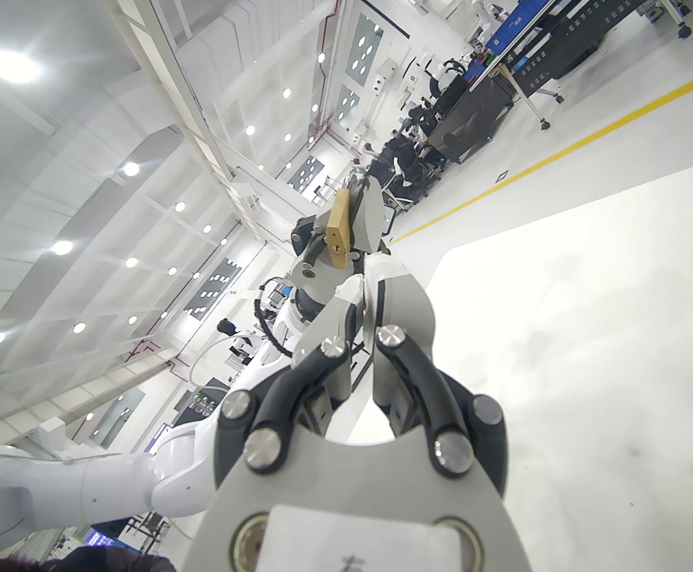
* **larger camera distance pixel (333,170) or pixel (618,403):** pixel (333,170)
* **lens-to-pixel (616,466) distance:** 0.183 meters
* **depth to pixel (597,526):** 0.168 meters
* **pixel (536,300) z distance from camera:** 0.358 meters
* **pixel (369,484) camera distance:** 0.061 meters
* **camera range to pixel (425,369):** 0.088 meters
